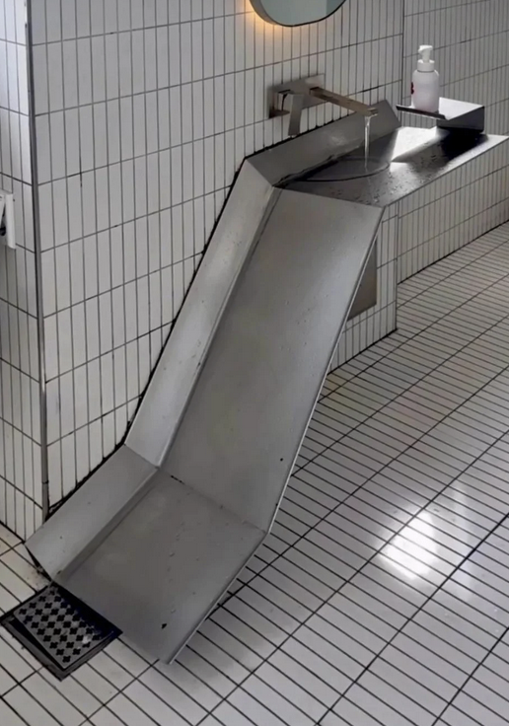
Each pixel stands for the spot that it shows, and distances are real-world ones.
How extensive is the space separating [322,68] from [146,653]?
1359mm

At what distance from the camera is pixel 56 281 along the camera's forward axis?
1658mm

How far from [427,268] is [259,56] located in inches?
59.1

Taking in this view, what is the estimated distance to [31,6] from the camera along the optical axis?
1.46 m

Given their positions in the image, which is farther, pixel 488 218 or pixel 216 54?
pixel 488 218

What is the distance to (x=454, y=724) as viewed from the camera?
150 cm

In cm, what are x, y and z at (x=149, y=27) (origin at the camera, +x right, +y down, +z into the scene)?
(-19, -62, 167)

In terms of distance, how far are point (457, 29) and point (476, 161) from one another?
1.80 feet

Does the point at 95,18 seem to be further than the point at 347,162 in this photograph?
No

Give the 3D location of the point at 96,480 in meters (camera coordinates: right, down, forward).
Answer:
(-0.33, 0.24, 1.86)

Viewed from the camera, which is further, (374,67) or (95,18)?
(374,67)

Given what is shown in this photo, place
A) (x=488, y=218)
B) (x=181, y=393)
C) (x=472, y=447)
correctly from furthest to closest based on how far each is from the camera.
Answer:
(x=488, y=218), (x=472, y=447), (x=181, y=393)

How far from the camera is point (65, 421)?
1.78 metres

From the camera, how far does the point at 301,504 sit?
2043 millimetres

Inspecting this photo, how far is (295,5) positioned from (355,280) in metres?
0.62

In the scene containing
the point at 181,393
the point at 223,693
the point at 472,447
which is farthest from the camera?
the point at 472,447

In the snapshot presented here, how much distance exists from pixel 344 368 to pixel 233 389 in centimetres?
82

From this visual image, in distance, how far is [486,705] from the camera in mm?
1541

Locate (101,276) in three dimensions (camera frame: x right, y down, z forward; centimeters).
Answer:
(-30, -17, 174)

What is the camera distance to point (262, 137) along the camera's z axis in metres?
2.01

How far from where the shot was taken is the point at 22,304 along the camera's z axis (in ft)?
5.55

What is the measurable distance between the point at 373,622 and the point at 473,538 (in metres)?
0.36

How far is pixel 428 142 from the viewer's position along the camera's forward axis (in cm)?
224
